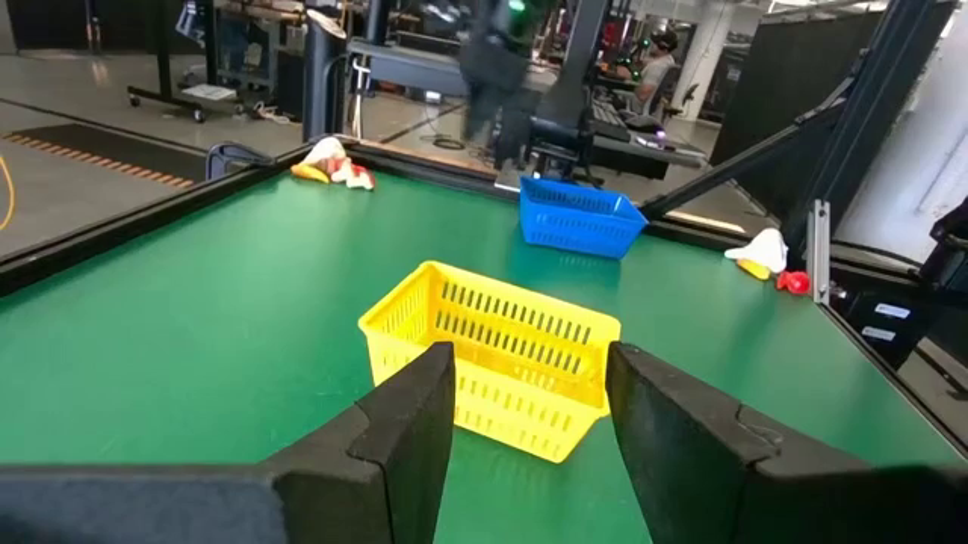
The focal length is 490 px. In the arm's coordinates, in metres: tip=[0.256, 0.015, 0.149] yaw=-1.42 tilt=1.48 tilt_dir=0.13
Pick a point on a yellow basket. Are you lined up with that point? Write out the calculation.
Yellow basket: at (492, 355)
Spot straight below the gripper: below the picture
Offset right in the picture ≈ 0.024 m
Offset up in the picture ≈ 0.228 m
Picture right, in the arm's axes = (cos(yaw), sin(yaw)) = (cos(-1.42), sin(-1.42)) = (0.150, -0.989)
Picture up, in the arm's axes = (-sin(yaw), cos(yaw)) = (0.989, 0.150)
Move = offset right · picture right + offset up · picture up = 0.024 · (0.150, -0.989) + 0.228 · (0.989, 0.150) = (0.229, 0.010) m
Goal = tip + move = (0.256, 0.015) + (0.229, 0.010) = (0.485, 0.025) m
Length of the move = √(0.229² + 0.010²) = 0.229 m
Lined up (within 0.02 m)? 0.229 ≥ 0.02, so no
